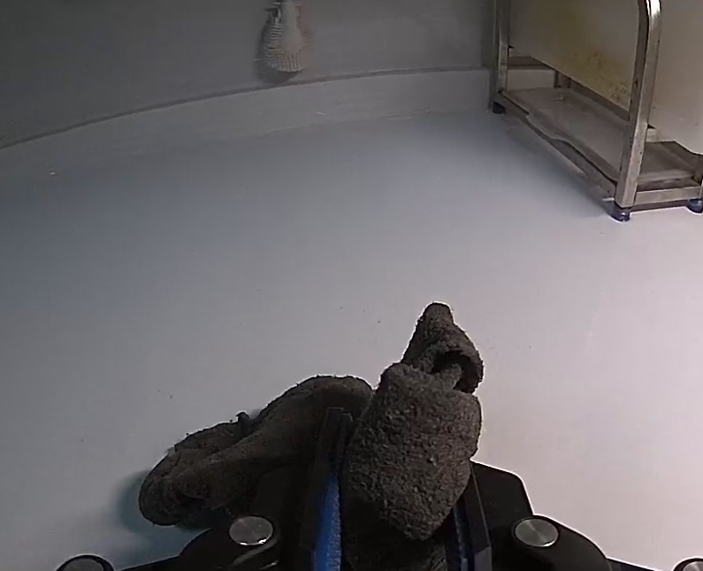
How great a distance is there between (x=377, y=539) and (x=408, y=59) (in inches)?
18.04

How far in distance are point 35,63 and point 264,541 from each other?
49.4 centimetres

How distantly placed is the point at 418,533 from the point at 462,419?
0.021 m

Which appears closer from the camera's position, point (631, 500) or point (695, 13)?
point (631, 500)

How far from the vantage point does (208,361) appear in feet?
0.815

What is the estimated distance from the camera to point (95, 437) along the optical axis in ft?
0.701

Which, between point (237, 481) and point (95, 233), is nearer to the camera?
point (237, 481)

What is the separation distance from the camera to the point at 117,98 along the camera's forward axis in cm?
44.7

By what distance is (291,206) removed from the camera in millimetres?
361

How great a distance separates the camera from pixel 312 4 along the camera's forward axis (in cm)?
42.9

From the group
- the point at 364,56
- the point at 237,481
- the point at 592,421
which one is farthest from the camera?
the point at 364,56

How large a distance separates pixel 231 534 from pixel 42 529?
0.505ft

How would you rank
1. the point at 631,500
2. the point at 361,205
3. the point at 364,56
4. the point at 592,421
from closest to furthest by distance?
the point at 631,500 < the point at 592,421 < the point at 361,205 < the point at 364,56

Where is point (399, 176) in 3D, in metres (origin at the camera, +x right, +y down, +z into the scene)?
(0.034, -0.079, 0.386)

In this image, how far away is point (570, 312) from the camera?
257 millimetres

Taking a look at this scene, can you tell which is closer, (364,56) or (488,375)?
(488,375)

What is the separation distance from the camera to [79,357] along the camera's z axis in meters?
0.255

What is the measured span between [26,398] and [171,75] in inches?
12.74

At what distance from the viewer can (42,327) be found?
0.909ft

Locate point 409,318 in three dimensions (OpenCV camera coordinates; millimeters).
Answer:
(28, 16, 262)

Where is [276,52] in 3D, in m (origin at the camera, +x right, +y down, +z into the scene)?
(-0.067, -0.202, 0.441)

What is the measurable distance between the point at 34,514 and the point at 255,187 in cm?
27.1

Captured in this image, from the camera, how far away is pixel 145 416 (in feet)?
0.728
